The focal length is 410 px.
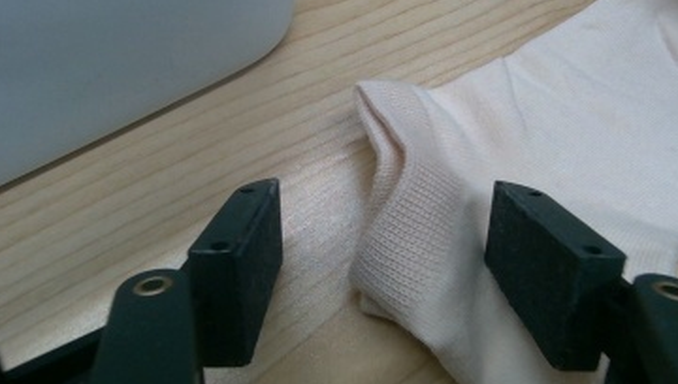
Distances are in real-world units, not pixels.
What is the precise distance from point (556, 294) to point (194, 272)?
0.06m

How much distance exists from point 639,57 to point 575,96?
0.129 feet

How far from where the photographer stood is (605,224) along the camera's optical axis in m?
0.10

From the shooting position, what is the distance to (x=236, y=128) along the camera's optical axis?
0.13 meters

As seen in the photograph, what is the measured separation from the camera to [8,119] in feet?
0.33

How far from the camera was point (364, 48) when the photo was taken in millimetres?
151

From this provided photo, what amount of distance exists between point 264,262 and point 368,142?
0.06 m

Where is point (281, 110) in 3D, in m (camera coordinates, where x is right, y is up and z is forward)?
(-0.019, 0.027, 0.134)

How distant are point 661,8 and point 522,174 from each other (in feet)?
0.37

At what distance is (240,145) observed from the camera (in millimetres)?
126

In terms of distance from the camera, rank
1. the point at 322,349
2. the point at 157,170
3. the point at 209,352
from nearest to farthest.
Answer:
the point at 209,352 → the point at 322,349 → the point at 157,170

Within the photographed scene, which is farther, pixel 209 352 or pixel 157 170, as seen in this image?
pixel 157 170

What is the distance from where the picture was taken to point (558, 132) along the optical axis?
12.0 centimetres

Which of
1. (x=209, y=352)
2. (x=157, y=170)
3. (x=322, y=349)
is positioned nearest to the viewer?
(x=209, y=352)

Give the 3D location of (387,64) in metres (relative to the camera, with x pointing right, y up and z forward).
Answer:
(0.017, 0.046, 0.147)

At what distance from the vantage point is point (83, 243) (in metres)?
0.11

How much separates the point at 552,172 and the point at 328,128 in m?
0.07

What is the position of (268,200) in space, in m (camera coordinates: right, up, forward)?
(-0.014, -0.002, 0.085)

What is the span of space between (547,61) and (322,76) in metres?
0.08

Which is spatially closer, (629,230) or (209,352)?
(209,352)

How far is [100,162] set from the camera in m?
0.12

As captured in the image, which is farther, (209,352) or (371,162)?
(371,162)

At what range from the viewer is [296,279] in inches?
4.15
